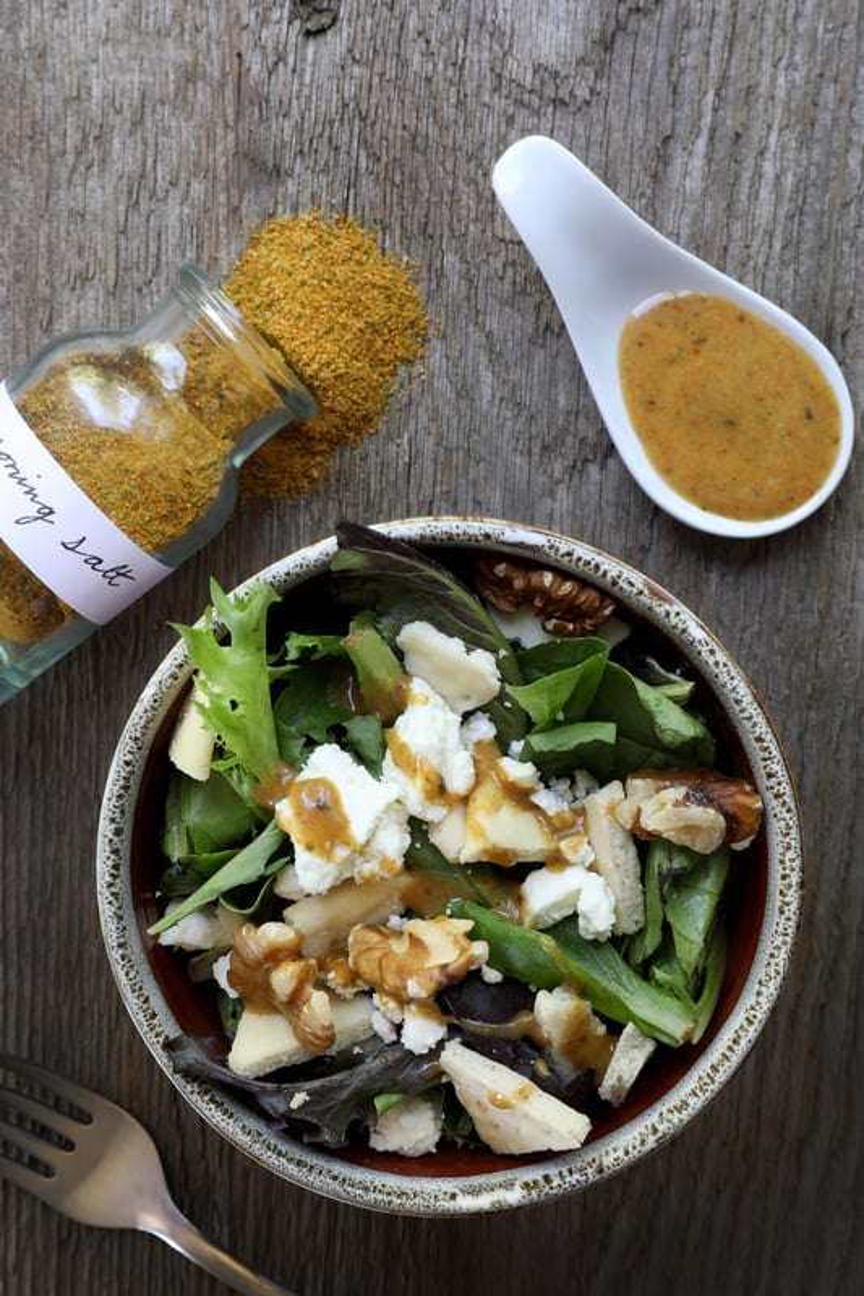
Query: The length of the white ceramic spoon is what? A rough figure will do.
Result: The real-world length of the white ceramic spoon comes to approximately 5 inches.
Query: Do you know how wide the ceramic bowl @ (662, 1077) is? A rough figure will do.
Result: The width of the ceramic bowl @ (662, 1077) is 6 inches.
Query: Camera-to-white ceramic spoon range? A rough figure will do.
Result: Measured from the camera, the white ceramic spoon is 18 inches away.
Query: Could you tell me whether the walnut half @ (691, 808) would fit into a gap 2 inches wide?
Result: yes
